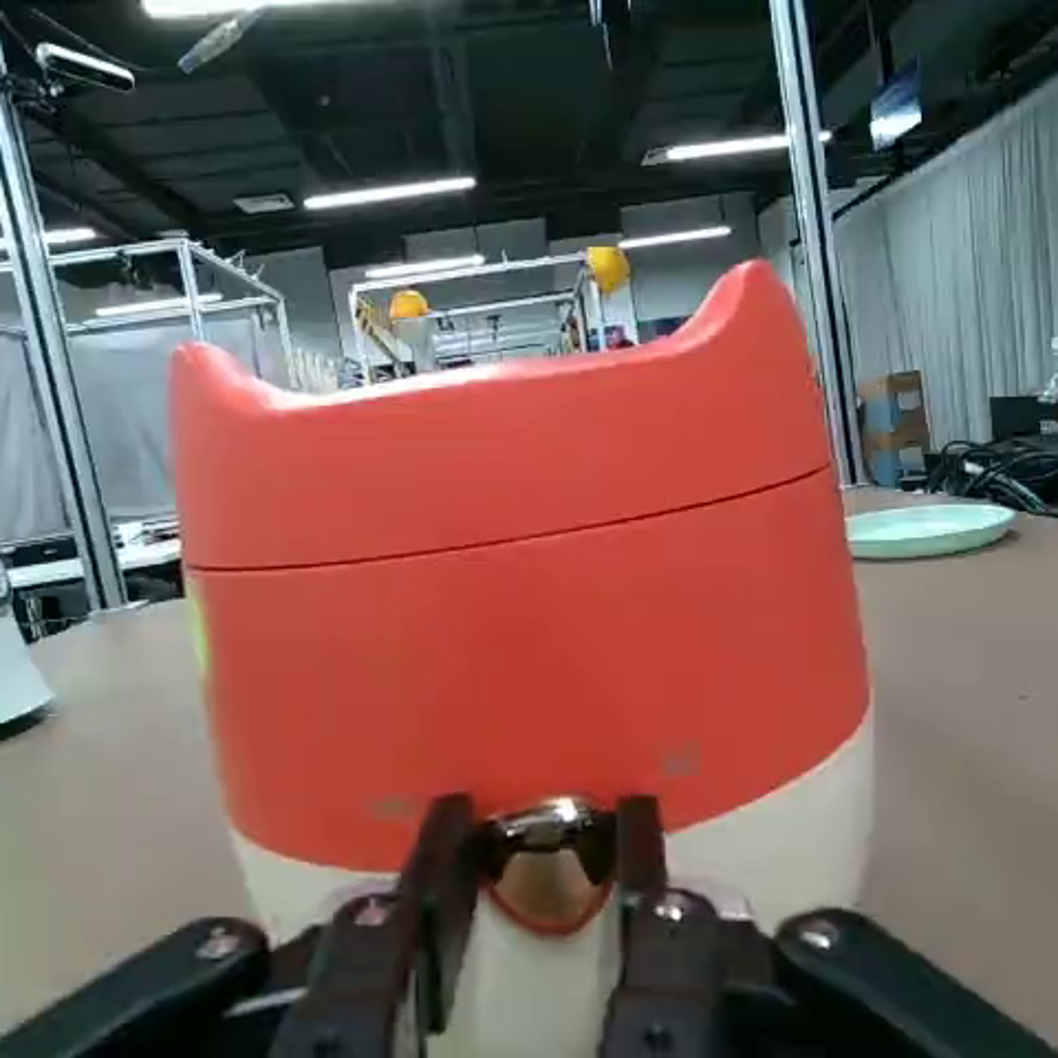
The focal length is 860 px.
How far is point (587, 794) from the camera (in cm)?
16.3
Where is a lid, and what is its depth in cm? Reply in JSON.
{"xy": [499, 452], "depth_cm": 15.3}
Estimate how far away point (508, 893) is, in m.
0.16
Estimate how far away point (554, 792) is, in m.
0.16
